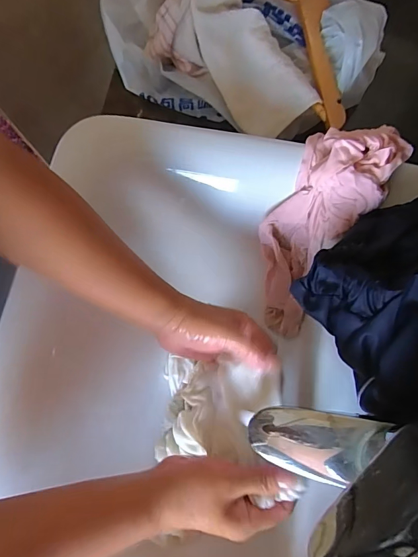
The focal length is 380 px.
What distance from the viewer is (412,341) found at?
0.892 feet

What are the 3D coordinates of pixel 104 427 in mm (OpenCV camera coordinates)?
(-115, 163, 422)

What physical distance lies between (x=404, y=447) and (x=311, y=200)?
0.23 m

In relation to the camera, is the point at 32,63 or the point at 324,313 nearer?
the point at 324,313

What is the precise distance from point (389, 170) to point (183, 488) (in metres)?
0.32

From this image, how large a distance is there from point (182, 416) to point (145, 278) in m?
0.16

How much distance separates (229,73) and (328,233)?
0.800ft

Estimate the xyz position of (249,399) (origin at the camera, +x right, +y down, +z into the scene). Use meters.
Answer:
(0.035, 0.106, 0.335)

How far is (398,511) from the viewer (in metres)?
0.24

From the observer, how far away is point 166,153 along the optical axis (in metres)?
0.42

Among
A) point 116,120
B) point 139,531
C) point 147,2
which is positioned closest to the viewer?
point 139,531

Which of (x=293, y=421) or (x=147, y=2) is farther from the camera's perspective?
(x=147, y=2)

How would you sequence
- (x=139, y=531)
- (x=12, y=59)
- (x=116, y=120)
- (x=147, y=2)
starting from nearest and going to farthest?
1. (x=139, y=531)
2. (x=116, y=120)
3. (x=147, y=2)
4. (x=12, y=59)

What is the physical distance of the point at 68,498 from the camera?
0.966 ft

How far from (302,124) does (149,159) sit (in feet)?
0.62

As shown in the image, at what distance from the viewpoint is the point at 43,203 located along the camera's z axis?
292 millimetres

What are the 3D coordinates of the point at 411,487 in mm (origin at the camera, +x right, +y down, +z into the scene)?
(131, 135, 248)

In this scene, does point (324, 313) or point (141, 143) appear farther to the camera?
point (141, 143)

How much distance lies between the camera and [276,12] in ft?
1.66

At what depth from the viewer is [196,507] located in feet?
0.96

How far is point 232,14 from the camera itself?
0.47m

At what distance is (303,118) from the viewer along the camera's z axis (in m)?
0.45

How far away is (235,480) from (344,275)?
181 mm
